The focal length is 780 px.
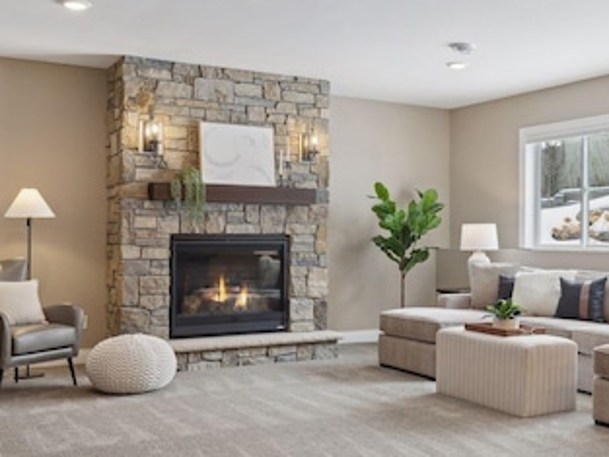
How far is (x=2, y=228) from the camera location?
6812 millimetres

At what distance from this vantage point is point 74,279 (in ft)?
23.1

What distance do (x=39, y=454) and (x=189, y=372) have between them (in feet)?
8.01

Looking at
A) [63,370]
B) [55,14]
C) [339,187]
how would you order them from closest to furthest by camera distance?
[55,14], [63,370], [339,187]

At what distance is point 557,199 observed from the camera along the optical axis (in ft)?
24.5

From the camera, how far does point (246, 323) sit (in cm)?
720

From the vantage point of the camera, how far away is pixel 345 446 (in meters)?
4.09

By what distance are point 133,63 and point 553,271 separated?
392cm

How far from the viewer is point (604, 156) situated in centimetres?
697

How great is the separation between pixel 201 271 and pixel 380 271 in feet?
7.29

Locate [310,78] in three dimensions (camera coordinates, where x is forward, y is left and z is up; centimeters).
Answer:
(746, -7, 140)

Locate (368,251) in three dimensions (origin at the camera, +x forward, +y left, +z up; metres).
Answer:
(8.38, -0.70, -0.25)

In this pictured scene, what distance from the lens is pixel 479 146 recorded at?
8392 mm

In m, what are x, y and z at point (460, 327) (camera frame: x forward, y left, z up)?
(5.78, -1.17, -0.74)

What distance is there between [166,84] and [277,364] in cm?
258

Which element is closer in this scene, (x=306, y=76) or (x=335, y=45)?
(x=335, y=45)

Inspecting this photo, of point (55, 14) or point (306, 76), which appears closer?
point (55, 14)

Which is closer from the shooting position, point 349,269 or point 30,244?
point 30,244

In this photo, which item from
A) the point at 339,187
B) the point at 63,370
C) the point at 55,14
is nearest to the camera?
the point at 55,14

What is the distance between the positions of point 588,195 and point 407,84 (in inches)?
79.2

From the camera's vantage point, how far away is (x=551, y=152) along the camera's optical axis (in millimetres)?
7561

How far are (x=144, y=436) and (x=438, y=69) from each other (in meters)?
4.05

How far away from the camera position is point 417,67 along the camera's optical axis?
22.2 ft
